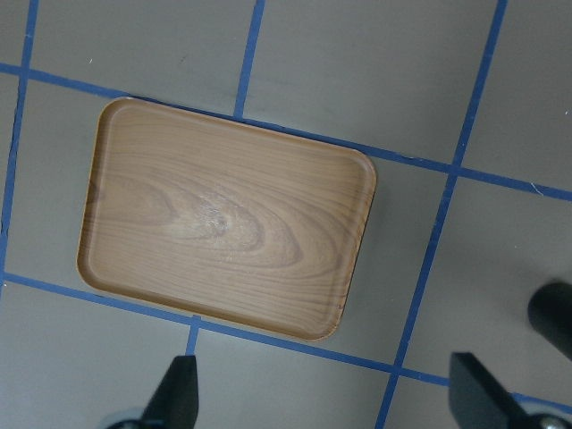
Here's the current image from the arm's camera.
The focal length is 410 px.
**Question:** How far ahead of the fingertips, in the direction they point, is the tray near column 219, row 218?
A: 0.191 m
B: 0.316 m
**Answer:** B

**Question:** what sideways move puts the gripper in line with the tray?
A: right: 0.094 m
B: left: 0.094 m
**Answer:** B

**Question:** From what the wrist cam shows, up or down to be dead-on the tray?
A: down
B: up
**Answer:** B

